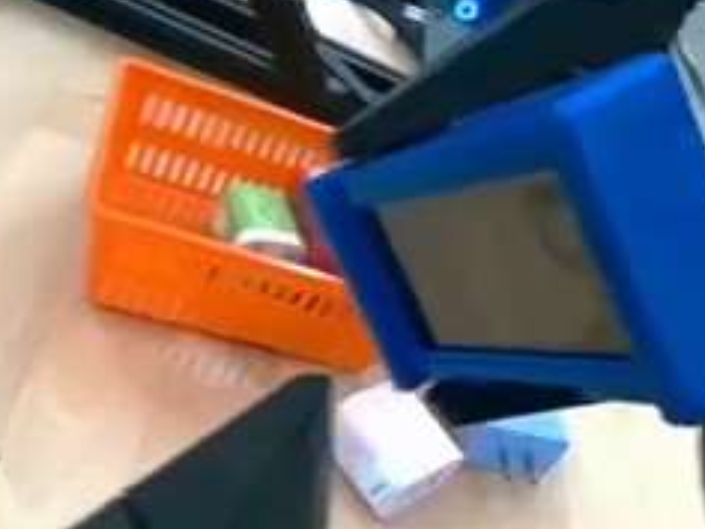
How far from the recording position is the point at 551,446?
426 mm

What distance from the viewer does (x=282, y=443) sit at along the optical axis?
87mm

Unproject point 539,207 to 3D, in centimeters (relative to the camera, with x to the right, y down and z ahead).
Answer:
(2.1, -0.6, 10.8)

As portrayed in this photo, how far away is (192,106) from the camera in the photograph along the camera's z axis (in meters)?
0.46

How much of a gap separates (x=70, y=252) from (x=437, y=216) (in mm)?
324

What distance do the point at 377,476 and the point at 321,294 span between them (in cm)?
7.5

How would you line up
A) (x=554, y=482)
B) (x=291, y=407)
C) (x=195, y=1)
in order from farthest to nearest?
(x=195, y=1) → (x=554, y=482) → (x=291, y=407)

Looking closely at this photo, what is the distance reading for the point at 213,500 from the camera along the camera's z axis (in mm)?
75

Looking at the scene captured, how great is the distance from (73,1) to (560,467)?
1.202 ft

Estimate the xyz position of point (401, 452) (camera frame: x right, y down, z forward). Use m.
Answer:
(0.020, 0.073, 0.380)

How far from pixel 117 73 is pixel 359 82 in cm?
19.6

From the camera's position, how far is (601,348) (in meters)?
0.11

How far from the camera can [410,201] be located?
0.430 ft

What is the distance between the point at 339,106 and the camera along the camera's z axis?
572mm

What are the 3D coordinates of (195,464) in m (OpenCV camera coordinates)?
(-0.013, 0.017, 0.082)

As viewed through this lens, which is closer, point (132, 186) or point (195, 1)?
point (132, 186)

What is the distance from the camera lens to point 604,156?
9.9cm

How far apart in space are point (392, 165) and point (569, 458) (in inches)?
14.11

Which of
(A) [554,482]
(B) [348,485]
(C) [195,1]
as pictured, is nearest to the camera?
(B) [348,485]

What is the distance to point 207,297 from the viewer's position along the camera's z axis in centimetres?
39.5

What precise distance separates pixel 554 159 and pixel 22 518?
27.3cm
